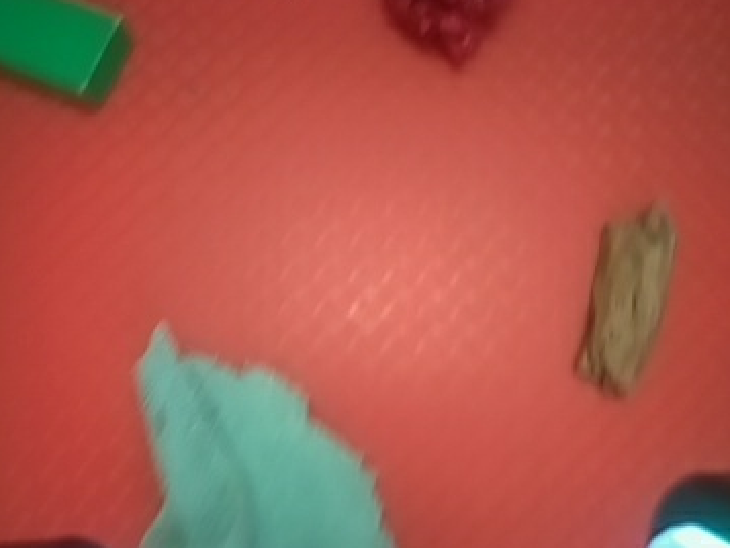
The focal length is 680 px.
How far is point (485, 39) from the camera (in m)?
0.242
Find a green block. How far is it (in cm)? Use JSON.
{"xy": [33, 35], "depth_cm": 22.1}
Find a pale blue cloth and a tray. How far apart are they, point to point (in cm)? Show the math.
Pale blue cloth: at (266, 508), depth ≈ 21.0 cm
Tray: at (397, 248), depth ≈ 23.3 cm
Gap across the image ≈ 9.3 cm
Depth gap = 23.3 - 21.0 = 2.3 cm
Distance = √(gap across the image² + depth gap²) = √(9.3² + 2.3²) = 9.6 cm
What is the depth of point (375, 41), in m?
0.239
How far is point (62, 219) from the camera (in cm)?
22.5
